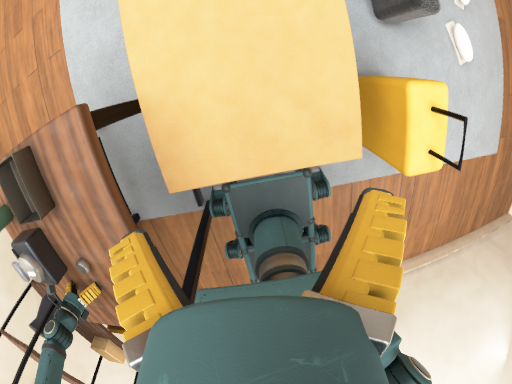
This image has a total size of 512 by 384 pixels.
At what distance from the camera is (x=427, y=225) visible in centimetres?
148.8

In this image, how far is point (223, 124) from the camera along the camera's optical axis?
0.517 metres

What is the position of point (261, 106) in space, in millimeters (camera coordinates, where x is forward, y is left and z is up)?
(500, -13, 201)

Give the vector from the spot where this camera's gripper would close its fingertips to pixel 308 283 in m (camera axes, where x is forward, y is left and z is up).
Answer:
(0.283, -0.102, -0.154)

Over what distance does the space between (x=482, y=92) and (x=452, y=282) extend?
1.566m

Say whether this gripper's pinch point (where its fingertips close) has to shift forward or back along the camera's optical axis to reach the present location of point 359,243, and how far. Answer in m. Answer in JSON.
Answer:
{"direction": "back", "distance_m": 0.044}

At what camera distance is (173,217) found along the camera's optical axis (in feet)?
4.422

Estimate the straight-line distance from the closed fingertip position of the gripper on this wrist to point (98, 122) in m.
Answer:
0.448

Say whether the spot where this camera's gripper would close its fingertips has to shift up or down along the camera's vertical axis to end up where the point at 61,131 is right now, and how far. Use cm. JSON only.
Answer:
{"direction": "up", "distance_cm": 13.8}

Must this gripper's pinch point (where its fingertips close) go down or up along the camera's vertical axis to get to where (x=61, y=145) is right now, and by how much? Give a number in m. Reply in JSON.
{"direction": "up", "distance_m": 0.114}

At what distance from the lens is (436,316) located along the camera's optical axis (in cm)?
111.6

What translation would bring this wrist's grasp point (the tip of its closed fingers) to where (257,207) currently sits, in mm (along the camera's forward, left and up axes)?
(632, -6, -30)

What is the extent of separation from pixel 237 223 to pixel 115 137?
0.884m

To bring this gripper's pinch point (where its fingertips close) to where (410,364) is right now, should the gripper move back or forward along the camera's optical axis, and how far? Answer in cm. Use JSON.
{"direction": "forward", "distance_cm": 12.2}

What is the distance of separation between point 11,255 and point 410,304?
360.3cm

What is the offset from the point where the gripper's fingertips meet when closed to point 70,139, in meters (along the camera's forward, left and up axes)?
(0.197, 0.350, 0.122)

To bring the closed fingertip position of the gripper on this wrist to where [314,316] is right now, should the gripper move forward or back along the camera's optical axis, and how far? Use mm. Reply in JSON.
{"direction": "back", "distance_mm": 77}

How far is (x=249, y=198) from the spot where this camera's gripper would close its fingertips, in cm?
61.5

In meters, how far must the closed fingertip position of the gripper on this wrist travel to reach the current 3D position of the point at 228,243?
0.881

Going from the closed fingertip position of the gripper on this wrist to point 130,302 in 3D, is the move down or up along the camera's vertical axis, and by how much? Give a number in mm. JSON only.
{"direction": "down", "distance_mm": 17}
